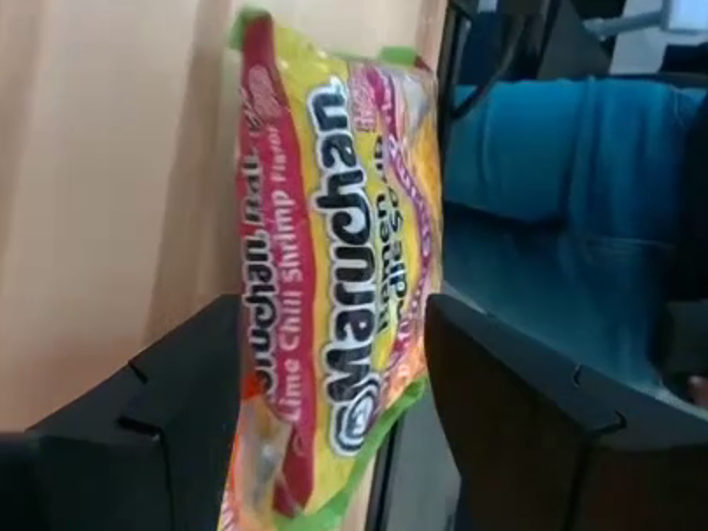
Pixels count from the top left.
* **forward distance from fingertips along the gripper's pointing direction to the green-edged lime chili shrimp packet located at 328,253:** 33 mm
